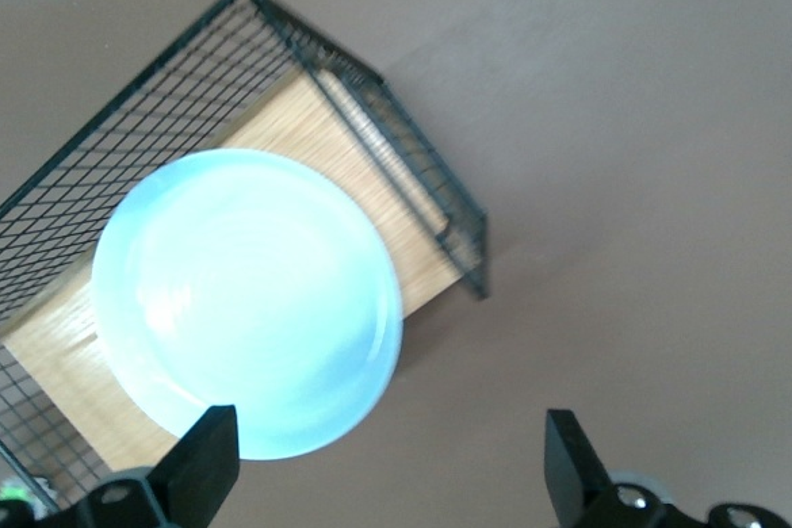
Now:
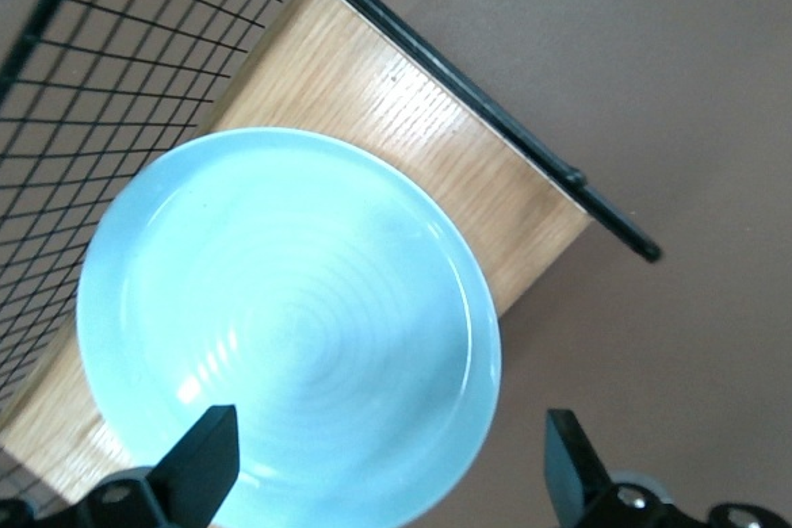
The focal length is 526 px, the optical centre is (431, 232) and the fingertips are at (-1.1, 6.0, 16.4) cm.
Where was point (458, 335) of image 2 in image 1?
[374, 323]
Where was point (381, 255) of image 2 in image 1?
[329, 256]
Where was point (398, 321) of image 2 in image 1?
[333, 305]
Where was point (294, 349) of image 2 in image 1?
[251, 311]
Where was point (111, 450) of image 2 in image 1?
[95, 362]
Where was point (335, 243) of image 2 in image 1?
[296, 240]
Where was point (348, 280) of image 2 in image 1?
[301, 268]
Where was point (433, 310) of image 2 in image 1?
[359, 303]
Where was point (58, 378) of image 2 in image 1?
[63, 300]
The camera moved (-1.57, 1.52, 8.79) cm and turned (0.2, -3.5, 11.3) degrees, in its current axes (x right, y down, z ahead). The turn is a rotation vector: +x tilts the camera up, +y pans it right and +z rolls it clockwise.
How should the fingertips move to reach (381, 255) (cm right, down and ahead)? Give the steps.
Match in image 1: (329, 256)
Lens distortion: small
Corrected for the turn = (329, 256) rotated by (-0.2, 3.5, -11.3) degrees = (369, 274)
Disparity in y = 274 - 255 = 19 px
Pixels from centre = 274 - 232 = 42 px
Depth = (focal length × move down - pixels from centre × move ahead) / disparity = (526 × 1.52 - 42 × 8.79) / 19 = (799.52 - 369.18) / 19 = 430.34 / 19 = 22.6 cm
Right of the camera = (x - centre x) × depth / focal length = (381 - 431) × 22.6 / 526 = -2.1 cm
Down from the camera = (y - centre y) × depth / focal length = (255 - 232) × 22.6 / 526 = 1.0 cm
From the fingertips = (right, down, depth) - fingertips = (-2.1, 1.0, 22.6) - (-1.1, 6.0, 16.4) = (-1.0, -5.0, 6.2) cm
Between the fingers? no
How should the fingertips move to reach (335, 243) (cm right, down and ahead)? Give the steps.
Match in image 1: (296, 240)
Lens distortion: small
Corrected for the turn = (296, 240) rotated by (-0.2, 3.5, -11.3) degrees = (334, 265)
Disparity in y = 265 - 243 = 22 px
Pixels from centre = 265 - 232 = 33 px
Depth = (focal length × move down - pixels from centre × move ahead) / disparity = (526 × 1.52 - 33 × 8.79) / 22 = (799.52 - 290.07) / 22 = 509.45 / 22 = 23.2 cm
Right of the camera = (x - centre x) × depth / focal length = (335 - 431) × 23.2 / 526 = -4.2 cm
Down from the camera = (y - centre y) × depth / focal length = (243 - 232) × 23.2 / 526 = 0.5 cm
From the fingertips = (right, down, depth) - fingertips = (-4.2, 0.5, 23.2) - (-1.1, 6.0, 16.4) = (-3.1, -5.5, 6.8) cm
Between the fingers? no
